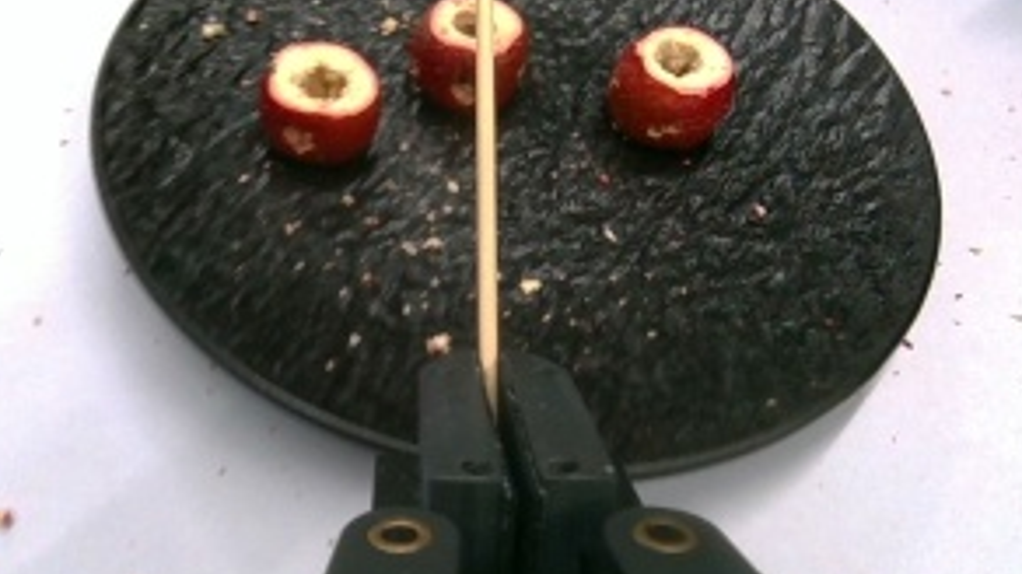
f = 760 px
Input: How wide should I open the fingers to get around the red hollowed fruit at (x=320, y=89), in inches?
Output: around 1.1 in
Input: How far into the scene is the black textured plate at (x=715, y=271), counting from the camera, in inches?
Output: around 7.1 in
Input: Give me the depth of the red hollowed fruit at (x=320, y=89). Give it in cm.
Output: around 18.9 cm
